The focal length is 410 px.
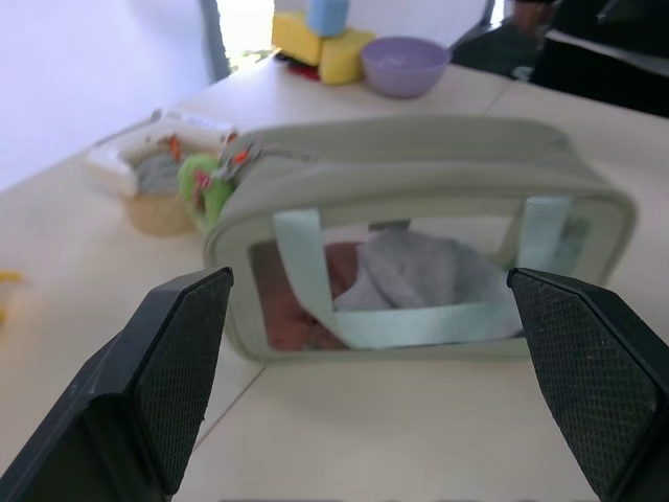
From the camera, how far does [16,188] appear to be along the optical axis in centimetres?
48.3

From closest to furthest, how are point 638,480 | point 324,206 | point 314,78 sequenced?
1. point 638,480
2. point 324,206
3. point 314,78

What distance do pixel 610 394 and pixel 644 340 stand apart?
10 mm

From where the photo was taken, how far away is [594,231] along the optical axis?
0.246m

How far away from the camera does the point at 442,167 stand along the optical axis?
0.237 meters

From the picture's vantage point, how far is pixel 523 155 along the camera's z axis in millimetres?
252

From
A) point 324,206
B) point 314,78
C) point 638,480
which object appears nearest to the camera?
point 638,480

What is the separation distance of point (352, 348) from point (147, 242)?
0.805 feet

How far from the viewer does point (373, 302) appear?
0.972 feet

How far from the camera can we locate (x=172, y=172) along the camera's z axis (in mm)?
420

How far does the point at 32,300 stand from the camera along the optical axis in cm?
36.8

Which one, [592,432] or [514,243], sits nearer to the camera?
[592,432]

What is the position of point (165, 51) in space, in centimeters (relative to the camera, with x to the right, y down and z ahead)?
(-35.2, -41.8, 84.8)

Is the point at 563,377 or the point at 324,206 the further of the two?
the point at 324,206

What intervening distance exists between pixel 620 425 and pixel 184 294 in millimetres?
77

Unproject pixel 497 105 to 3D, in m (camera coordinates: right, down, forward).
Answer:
(0.258, -0.235, 0.653)

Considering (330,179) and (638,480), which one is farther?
(330,179)

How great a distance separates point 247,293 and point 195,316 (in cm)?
19.4

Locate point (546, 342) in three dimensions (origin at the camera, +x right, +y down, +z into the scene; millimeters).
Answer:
(44, 19, 86)

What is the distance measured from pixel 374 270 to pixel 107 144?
311mm

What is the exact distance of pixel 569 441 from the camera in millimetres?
77

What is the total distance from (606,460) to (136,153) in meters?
0.452

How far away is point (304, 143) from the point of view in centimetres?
25.8
